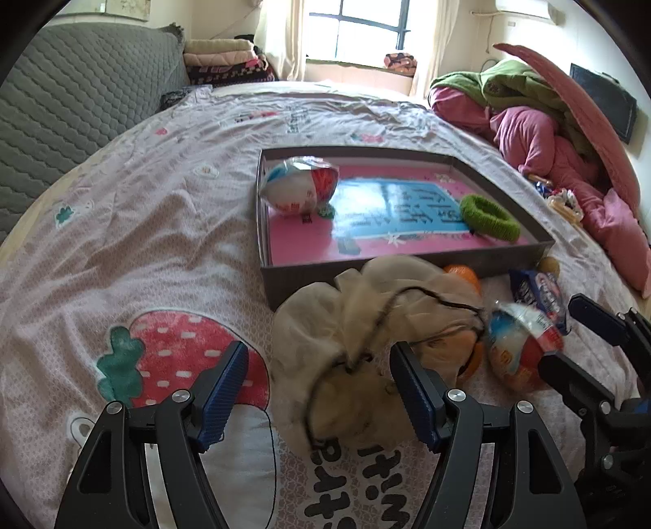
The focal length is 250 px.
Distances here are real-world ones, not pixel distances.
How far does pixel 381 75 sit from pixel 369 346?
3.198 metres

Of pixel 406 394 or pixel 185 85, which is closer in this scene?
pixel 406 394

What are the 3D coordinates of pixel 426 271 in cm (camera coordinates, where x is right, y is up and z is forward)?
(5.0, 0.4, 11.3)

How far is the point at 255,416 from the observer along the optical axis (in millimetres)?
109

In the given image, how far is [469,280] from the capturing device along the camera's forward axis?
145mm

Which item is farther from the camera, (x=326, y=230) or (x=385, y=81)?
(x=385, y=81)

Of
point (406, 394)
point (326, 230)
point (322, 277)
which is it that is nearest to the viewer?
point (406, 394)

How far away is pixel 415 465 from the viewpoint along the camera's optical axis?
98 millimetres

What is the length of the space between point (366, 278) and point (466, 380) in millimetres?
91

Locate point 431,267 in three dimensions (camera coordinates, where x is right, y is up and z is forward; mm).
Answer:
(54, 6, 116)

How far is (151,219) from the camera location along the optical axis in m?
0.204

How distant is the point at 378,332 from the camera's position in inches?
3.97

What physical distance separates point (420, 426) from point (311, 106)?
2.436 feet

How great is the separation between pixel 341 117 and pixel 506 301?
1.819 ft

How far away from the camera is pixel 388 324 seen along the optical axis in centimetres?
10.1

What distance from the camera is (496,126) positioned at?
597mm

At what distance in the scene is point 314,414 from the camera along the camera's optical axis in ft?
0.292

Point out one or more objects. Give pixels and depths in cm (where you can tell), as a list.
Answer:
- wrapped snack bag (299, 185): 19.5 cm
- beige drawstring pouch (366, 354): 9.9 cm
- grey shallow box (407, 258): 11.9 cm
- green hair ring (488, 217)
